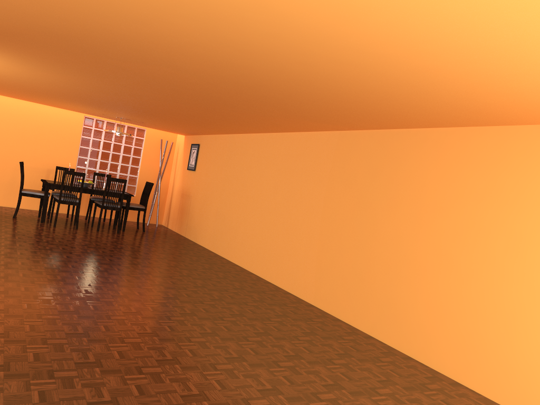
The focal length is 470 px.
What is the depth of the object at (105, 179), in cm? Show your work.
Opposite edges: (106, 169), (103, 189)
Real size ≈ 30.8 cm
Apparent size = √((106 - 103)² + (189 - 169)²) = 20 px
Distance from the camera = focal length × real size / apparent size = 470 × 30.8 / 20 = 723.8 cm
